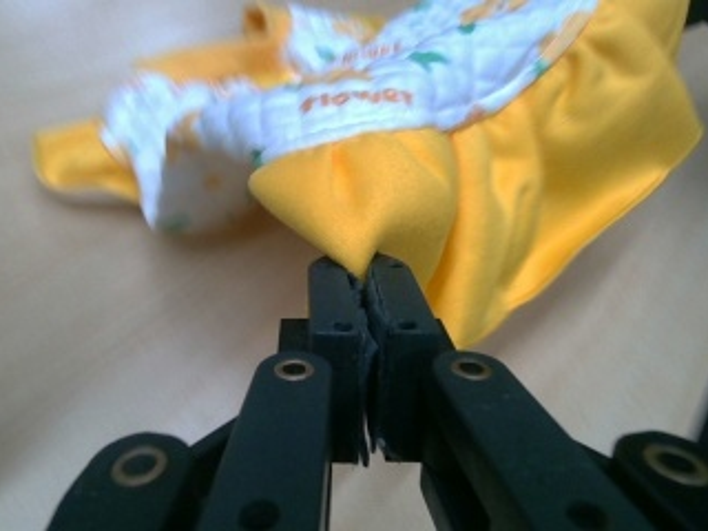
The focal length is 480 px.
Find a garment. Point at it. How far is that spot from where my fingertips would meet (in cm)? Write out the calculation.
Where the fingertips would meet: pixel (346, 297), depth ~ 11.4 cm
Garment: pixel (450, 136), depth ~ 15.4 cm
Ahead = object depth - fingertip depth = 15.4 - 11.4 = 4.0 cm
Right of the fingertips ~ 3.7 cm
Down from the fingertips ~ -4.9 cm
Total distance = sqrt(ahead**2 + right**2 + down**2) = sqrt(4.0**2 + 3.7**2 + (-4.9)**2) = 7.3 cm
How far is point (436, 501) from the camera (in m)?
0.073
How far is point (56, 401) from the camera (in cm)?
17.6
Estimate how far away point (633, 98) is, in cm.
17.4
